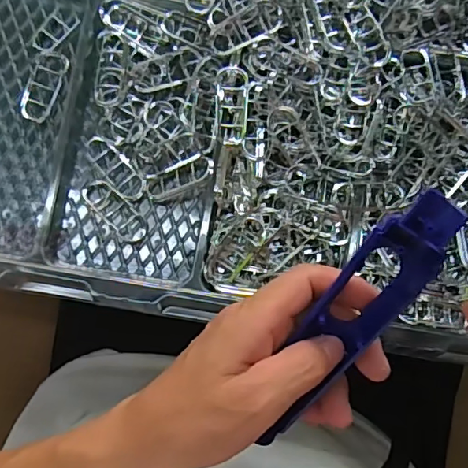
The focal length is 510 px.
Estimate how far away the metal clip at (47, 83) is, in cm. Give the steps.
Endpoints: (56, 51), (29, 121)
True size ~ 5.4 cm
Apparent size = sqrt((56 - 29)**2 + (121 - 51)**2) = 75 px
Distance from the camera = focal length * true size / apparent size = 510 * 5.4 / 75 = 36.7 cm
